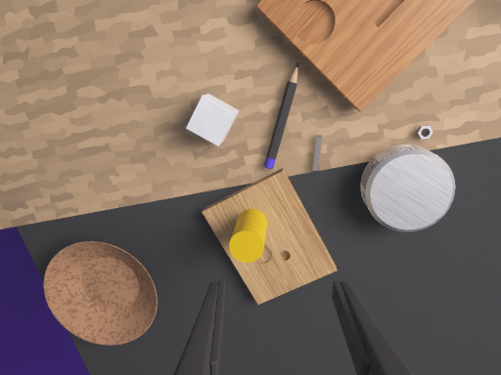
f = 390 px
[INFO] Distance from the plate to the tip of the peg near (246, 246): 2.4 inches
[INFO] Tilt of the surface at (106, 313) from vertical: 53 degrees
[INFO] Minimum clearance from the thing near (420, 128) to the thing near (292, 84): 5.1 inches
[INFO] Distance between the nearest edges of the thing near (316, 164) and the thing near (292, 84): 1.3 inches
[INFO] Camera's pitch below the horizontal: 73 degrees
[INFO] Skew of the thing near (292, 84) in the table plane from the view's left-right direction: 75 degrees
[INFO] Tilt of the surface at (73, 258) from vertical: 50 degrees
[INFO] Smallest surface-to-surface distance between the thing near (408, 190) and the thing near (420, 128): 0.3 inches
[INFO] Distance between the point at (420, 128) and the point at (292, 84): 5.3 inches
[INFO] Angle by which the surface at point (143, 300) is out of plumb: 51 degrees
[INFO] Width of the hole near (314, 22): 1.5 inches
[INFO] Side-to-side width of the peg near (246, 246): 1.3 inches
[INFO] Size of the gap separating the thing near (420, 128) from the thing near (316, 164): 3.7 inches
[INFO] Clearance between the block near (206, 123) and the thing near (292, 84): 1.6 inches
